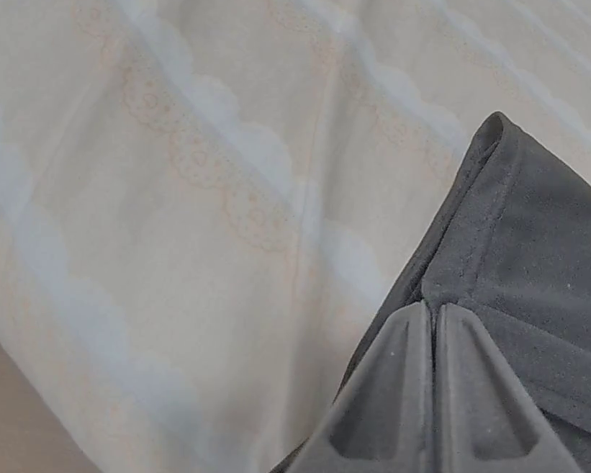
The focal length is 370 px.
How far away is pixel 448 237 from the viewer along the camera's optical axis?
0.441ft

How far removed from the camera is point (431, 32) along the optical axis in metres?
0.172

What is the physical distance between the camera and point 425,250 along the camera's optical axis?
5.24 inches

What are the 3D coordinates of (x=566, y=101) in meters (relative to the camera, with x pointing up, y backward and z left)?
(0.076, -0.176, -0.163)

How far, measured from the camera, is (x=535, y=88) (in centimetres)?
17.5

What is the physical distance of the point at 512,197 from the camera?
0.457 ft

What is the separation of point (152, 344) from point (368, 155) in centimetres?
9.9

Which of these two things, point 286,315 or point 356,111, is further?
point 356,111

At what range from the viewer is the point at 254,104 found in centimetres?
14.3

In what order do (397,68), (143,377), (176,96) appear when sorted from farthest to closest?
(397,68) > (176,96) > (143,377)

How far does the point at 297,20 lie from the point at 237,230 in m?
0.102

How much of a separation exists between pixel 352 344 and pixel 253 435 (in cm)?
4.0

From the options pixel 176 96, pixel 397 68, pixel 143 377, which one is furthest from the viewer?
pixel 397 68

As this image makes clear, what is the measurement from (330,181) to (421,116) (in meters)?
0.055

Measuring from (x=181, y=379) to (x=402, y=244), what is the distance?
8.4 cm

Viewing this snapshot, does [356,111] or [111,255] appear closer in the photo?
[111,255]

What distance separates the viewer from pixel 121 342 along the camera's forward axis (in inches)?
4.57

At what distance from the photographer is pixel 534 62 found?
0.183 m

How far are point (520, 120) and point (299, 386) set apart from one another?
0.161 metres

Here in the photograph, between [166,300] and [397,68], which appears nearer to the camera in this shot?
[166,300]

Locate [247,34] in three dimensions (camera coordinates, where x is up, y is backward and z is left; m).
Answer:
(0.085, -0.152, 0.025)

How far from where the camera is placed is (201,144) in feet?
0.444

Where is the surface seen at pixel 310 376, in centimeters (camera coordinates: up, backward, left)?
(-4.3, -11.8, -0.3)
